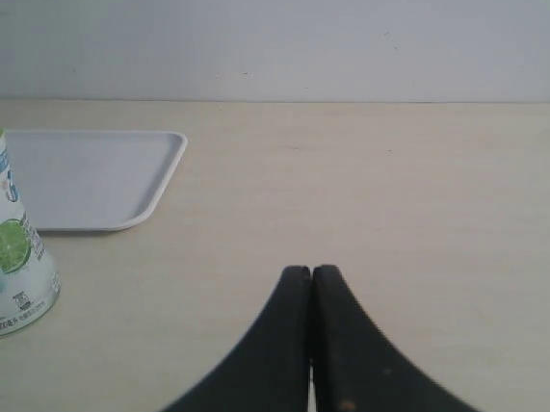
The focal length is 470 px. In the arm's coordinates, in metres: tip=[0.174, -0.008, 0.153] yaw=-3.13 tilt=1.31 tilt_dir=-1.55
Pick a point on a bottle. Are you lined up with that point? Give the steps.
Bottle: at (22, 256)
Where the gripper would land if lowered vertically: below the image
Offset right in the image ≈ -0.198 m
Offset up in the image ≈ 0.156 m
Image right, in the arm's axes = (cos(yaw), sin(yaw)) = (cos(-3.13), sin(-3.13)) = (-1.000, -0.012)
Image up, in the arm's axes = (-sin(yaw), cos(yaw)) = (0.012, -1.000)
Move = offset right · image right + offset up · image up = -0.198 · (-1.000, -0.012) + 0.156 · (0.012, -1.000) = (0.200, -0.154) m
Goal = tip + move = (0.174, -0.008) + (0.200, -0.154) = (0.374, -0.162) m
Length of the move = √(0.200² + (-0.154)²) = 0.252 m
Lined up (within 0.02 m)? 0.252 ≥ 0.02, so no
